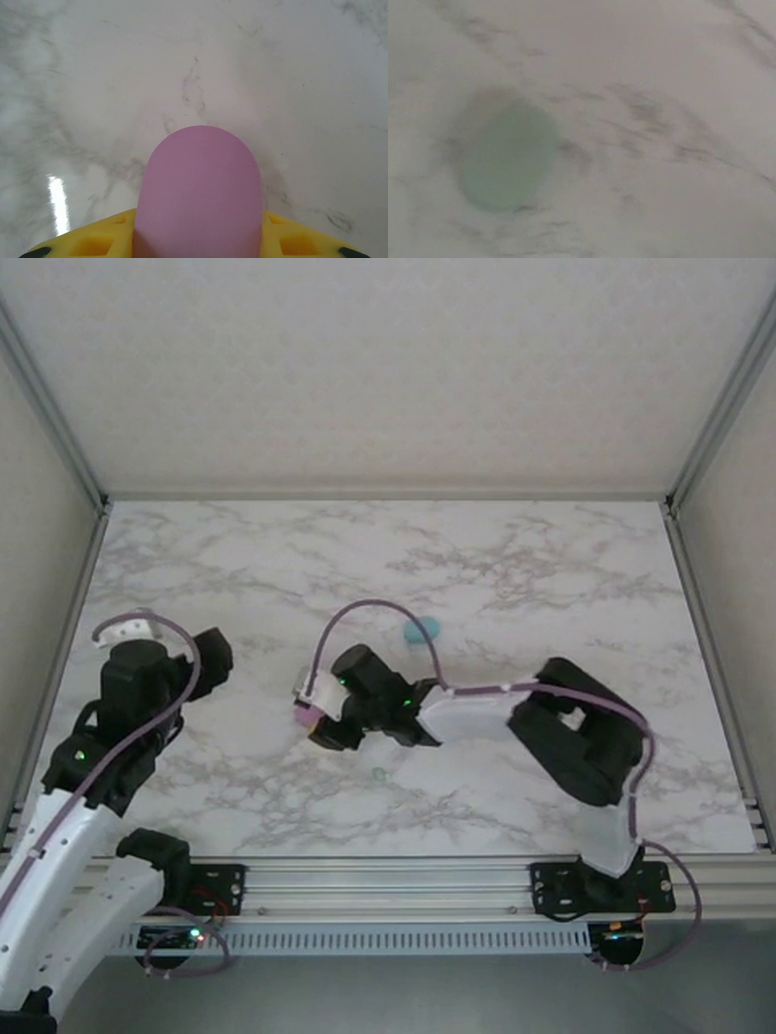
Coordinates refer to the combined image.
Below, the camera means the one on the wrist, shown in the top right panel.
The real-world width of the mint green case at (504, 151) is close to 4.5 cm.
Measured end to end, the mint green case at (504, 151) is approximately 6.6 cm.
